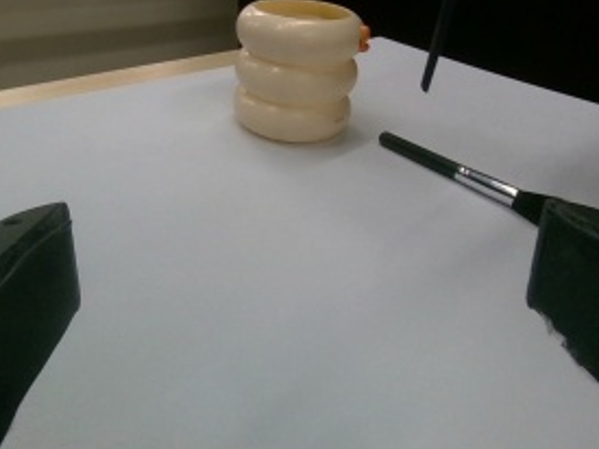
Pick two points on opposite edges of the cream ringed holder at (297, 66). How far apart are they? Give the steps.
Actual span ≈ 9.5 cm
Edge pixels: (236, 70), (356, 70)
Span in the image = 356 - 236 = 120 px
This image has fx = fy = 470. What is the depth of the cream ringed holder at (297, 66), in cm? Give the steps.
Depth = focal length * actual span / span in the image = 470 * 9.5 / 120 = 37.2 cm
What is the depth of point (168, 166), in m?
0.35
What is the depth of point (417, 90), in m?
0.53
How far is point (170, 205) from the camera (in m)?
0.30
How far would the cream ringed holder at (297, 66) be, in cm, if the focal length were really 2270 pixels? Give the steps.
Depth = focal length * actual span / span in the image = 2270 * 9.5 / 120 = 179.7 cm
